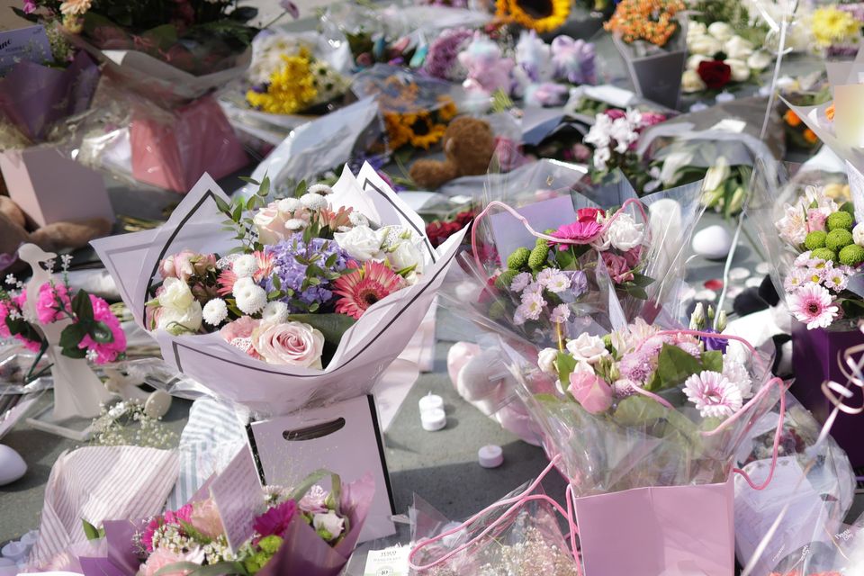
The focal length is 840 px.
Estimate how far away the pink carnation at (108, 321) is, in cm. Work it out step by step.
Opposite edges: (99, 297), (99, 364)
Physical span ≈ 18.6 cm
Span in the image = 364 − 297 = 67 px
Distance = focal length × physical span / span in the image = 840 × 18.6 / 67 = 233.2 cm
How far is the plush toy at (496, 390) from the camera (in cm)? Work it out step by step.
Opposite edges: (453, 344), (539, 446)
Physical span ≈ 34.1 cm
Span in the image = √((539 − 453)² + (446 − 344)²) = 133 px
Distance = focal length × physical span / span in the image = 840 × 34.1 / 133 = 215.4 cm
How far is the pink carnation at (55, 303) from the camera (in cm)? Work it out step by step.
Opposite edges: (52, 282), (52, 322)
Physical span ≈ 10.7 cm
Span in the image = 322 − 282 = 40 px
Distance = focal length × physical span / span in the image = 840 × 10.7 / 40 = 224.7 cm
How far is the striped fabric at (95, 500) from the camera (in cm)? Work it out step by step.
Opposite edges: (28, 570), (177, 452)
Physical span ≈ 43.8 cm
Span in the image = √((177 − 28)² + (570 − 452)²) = 190 px
Distance = focal length × physical span / span in the image = 840 × 43.8 / 190 = 193.6 cm
